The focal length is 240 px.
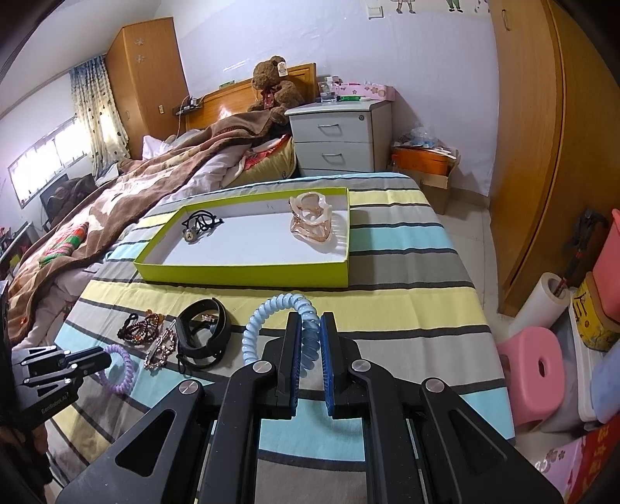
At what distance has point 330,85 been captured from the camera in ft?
3.486

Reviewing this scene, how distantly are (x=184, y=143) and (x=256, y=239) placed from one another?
1364 millimetres

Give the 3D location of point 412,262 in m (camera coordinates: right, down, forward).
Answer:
(0.108, 0.002, 0.233)

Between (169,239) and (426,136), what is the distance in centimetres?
128.9

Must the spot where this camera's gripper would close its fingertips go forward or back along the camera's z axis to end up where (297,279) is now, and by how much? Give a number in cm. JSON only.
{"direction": "forward", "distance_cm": 9.4}

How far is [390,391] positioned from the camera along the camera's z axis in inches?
2.49

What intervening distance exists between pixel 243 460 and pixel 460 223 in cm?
131.3

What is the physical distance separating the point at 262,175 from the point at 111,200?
2.563 ft

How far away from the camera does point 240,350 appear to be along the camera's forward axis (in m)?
0.189

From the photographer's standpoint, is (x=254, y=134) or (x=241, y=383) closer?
(x=241, y=383)

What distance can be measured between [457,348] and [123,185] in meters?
1.738

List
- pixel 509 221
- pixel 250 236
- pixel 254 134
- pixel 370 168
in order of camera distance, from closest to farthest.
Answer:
pixel 250 236, pixel 509 221, pixel 370 168, pixel 254 134

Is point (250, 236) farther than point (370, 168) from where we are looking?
No

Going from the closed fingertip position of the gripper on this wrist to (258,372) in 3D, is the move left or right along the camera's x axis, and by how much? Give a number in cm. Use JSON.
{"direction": "left", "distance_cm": 1.8}

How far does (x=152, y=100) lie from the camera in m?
1.465

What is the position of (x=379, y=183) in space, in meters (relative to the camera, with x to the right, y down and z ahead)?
(0.121, -0.131, 0.380)

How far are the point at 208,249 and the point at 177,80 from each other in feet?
7.946

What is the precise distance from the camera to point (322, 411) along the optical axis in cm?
14.2

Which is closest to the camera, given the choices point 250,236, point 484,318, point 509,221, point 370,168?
point 484,318

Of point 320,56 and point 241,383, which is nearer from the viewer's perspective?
point 241,383

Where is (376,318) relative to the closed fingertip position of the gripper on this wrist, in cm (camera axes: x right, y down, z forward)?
(5.6, 1.3, 6.4)

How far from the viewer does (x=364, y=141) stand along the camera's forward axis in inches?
35.01

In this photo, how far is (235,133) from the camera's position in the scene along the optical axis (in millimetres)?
987

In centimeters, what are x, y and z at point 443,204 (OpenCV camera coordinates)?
(69.6, -28.6, 107.0)

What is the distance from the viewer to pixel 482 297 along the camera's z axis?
0.719 metres

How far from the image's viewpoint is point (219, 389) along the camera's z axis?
0.223 feet

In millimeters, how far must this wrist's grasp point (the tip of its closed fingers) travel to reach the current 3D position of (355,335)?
70
